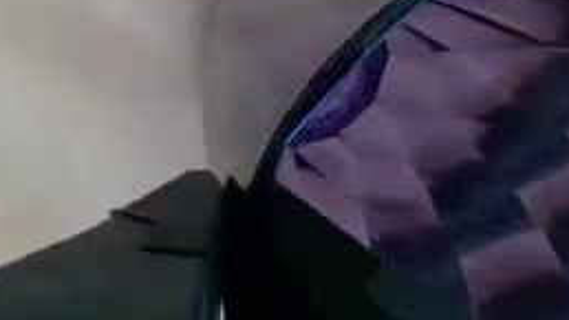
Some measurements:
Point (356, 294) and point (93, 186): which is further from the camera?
Point (93, 186) sits farther back.
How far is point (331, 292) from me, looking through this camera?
About 2.8 inches.
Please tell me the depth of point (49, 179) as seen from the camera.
9.8 inches or so.
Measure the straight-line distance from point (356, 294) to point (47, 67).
roughly 7.6 inches
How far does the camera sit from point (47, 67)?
Looks like 9.4 inches.
